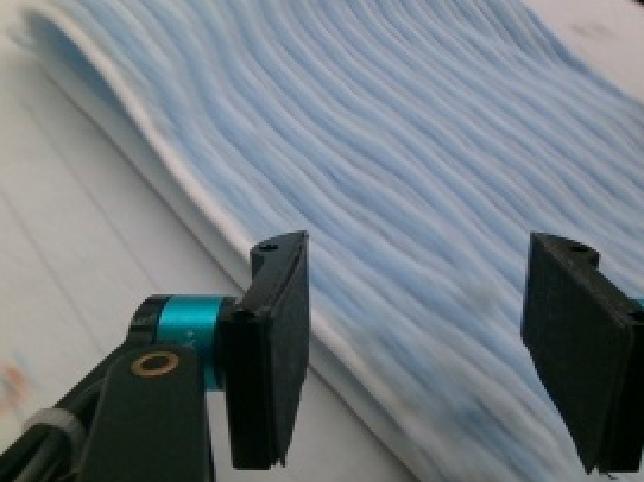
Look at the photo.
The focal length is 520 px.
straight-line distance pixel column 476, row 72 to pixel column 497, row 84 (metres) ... 0.013
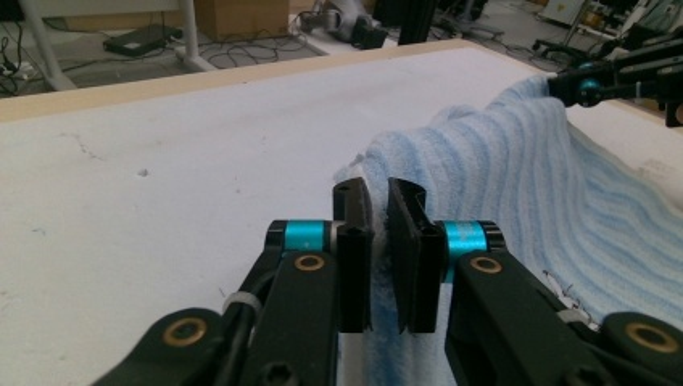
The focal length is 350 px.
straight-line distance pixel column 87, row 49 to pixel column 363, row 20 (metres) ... 1.605
